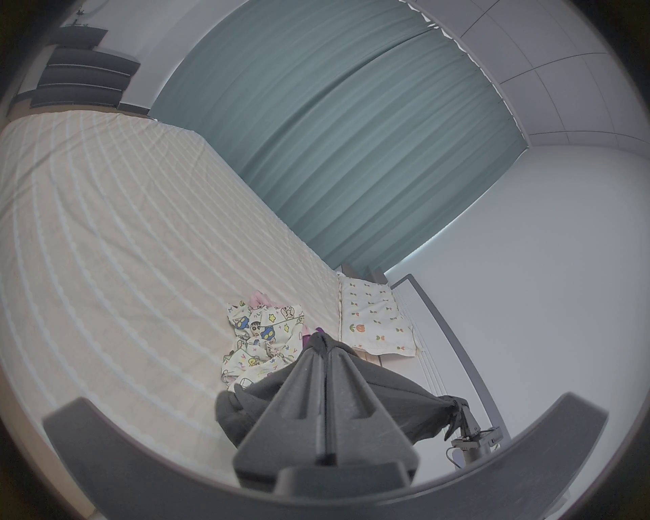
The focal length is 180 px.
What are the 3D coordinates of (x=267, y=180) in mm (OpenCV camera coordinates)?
(-503, -705, 1446)

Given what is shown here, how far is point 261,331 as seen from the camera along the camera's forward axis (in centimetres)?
40.1

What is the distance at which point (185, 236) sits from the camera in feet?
1.587

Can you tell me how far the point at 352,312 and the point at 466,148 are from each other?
1.750 meters

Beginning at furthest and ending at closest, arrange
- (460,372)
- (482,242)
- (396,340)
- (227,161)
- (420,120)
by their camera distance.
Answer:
(227,161), (420,120), (482,242), (396,340), (460,372)

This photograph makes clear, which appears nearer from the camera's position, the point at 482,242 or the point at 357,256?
the point at 482,242

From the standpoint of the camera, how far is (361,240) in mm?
1616

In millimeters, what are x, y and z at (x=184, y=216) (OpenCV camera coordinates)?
(-507, -158, 522)

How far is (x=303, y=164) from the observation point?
1.375 m

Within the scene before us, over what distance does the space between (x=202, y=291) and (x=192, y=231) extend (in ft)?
0.797

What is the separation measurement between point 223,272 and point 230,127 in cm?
154.2

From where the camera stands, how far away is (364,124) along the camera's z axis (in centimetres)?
120.2

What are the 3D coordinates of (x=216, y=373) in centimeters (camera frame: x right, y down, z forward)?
(-24.7, 26.0, 31.7)

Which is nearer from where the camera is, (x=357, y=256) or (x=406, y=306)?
(x=406, y=306)

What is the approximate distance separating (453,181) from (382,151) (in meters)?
0.722

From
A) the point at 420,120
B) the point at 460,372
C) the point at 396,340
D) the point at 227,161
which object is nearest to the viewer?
the point at 460,372

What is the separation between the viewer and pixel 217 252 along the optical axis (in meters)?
0.564

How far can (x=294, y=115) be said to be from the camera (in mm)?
1200

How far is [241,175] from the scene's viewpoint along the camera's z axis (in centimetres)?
141.6

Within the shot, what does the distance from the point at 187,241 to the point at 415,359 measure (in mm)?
1106

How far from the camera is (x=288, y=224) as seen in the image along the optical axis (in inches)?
62.71

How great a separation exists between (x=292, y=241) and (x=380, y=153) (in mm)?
1029

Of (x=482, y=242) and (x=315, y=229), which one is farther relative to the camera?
(x=315, y=229)
